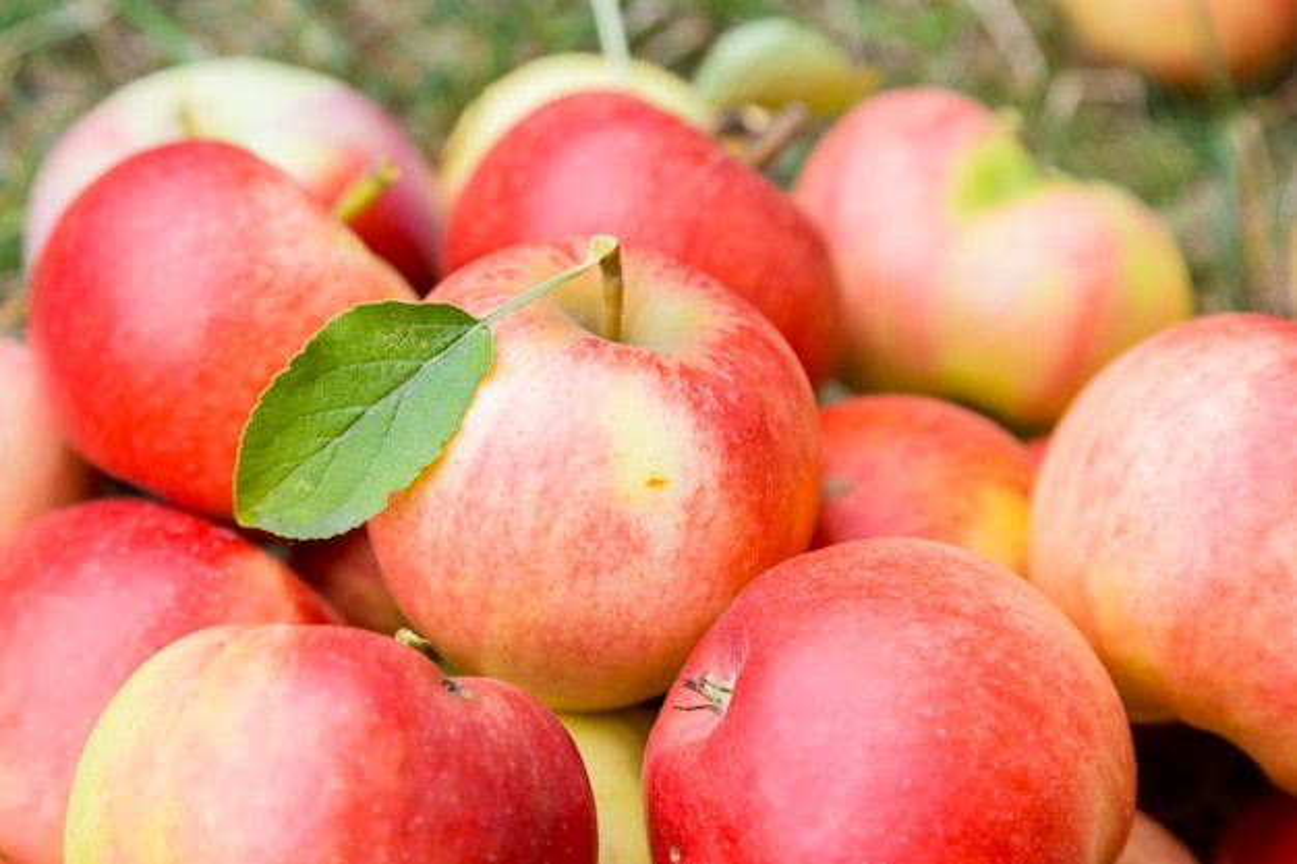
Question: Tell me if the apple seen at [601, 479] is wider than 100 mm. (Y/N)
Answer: N.

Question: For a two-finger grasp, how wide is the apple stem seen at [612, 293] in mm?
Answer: 3 mm.

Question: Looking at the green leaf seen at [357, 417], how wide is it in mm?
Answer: 27 mm.

